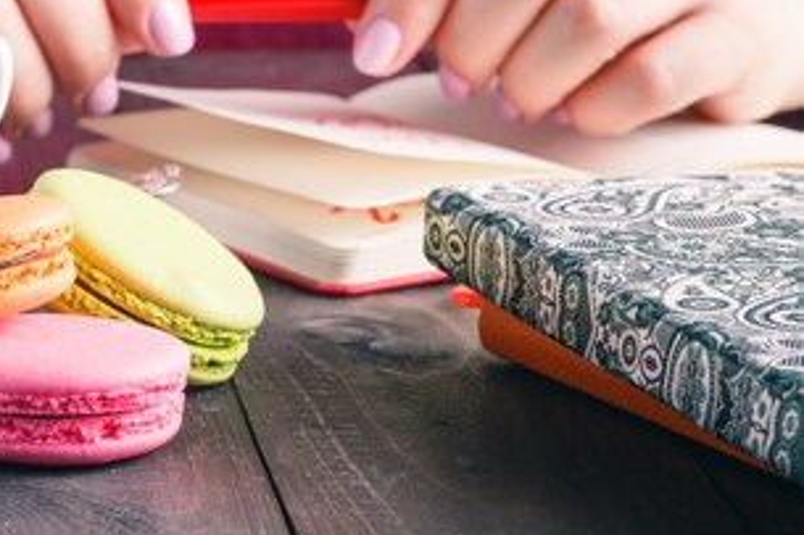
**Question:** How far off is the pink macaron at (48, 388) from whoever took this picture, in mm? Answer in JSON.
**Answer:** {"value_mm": 574}

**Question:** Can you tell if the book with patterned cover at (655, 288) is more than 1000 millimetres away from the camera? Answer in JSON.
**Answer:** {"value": false}

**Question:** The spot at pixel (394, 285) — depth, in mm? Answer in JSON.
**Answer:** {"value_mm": 686}

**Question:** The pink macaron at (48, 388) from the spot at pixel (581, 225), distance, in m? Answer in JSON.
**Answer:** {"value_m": 0.11}

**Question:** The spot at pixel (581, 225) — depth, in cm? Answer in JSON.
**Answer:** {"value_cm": 62}

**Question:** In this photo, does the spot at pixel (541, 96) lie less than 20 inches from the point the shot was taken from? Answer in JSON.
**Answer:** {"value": false}

